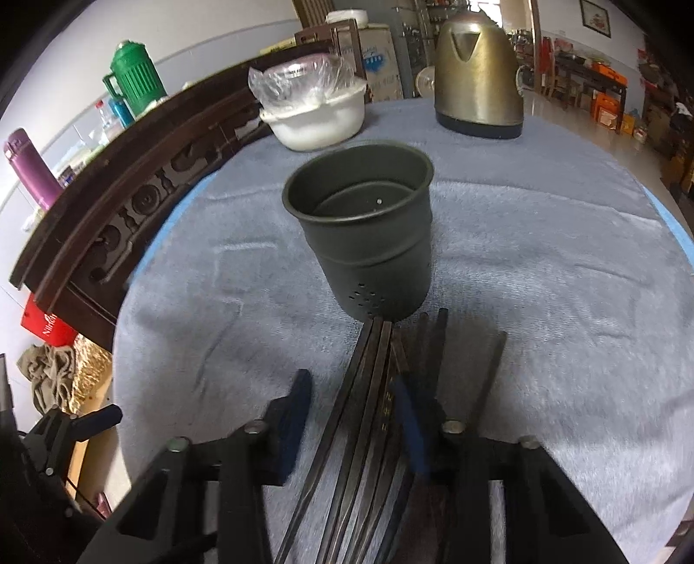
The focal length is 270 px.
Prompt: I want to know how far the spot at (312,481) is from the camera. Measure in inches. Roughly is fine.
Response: 6

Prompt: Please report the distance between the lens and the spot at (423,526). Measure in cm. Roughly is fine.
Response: 11

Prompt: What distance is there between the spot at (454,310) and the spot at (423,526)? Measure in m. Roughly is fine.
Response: 0.15

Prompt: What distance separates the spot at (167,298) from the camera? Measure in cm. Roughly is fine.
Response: 26

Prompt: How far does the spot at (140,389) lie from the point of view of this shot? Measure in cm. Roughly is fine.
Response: 20

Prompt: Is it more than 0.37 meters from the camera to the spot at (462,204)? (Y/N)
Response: N

